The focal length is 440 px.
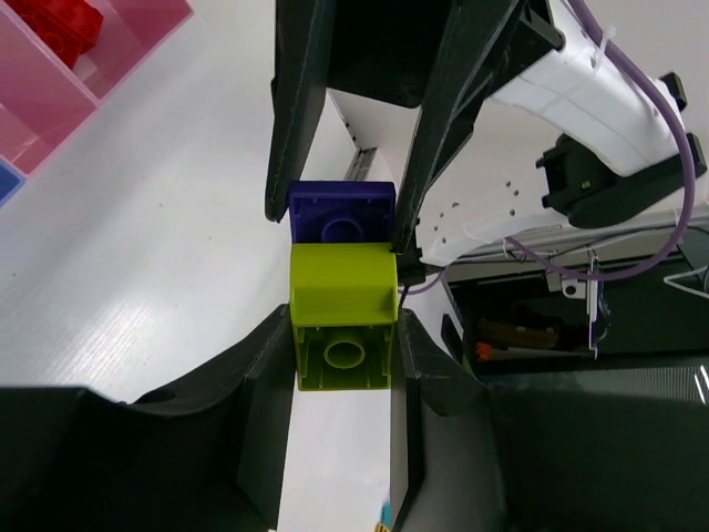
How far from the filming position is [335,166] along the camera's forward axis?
0.713 m

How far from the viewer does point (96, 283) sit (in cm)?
33.4

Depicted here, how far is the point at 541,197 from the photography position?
451 mm

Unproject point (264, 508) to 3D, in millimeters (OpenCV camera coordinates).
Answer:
(-21, 55, 100)

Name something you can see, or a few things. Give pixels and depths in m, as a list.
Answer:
- blue brick [341, 214]: 0.133 m
- yellow-green brick [341, 315]: 0.130 m

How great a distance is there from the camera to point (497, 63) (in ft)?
0.520

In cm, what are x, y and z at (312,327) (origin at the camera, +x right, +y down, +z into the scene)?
(-1.3, 1.8, 13.5)

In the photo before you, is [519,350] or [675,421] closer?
[675,421]

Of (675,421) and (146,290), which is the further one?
(146,290)

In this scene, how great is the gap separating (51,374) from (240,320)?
19.2 centimetres

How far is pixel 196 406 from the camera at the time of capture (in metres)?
0.068

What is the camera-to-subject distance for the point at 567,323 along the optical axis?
13.487 feet

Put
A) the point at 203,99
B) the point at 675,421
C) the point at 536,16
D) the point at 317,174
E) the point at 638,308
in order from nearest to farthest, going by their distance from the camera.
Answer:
the point at 675,421
the point at 536,16
the point at 203,99
the point at 317,174
the point at 638,308

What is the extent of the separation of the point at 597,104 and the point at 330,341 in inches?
11.12

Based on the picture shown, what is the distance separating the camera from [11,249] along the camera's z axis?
0.287 m

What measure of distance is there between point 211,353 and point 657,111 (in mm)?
431

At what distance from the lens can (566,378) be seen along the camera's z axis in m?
4.191

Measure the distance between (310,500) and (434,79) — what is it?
0.521 metres
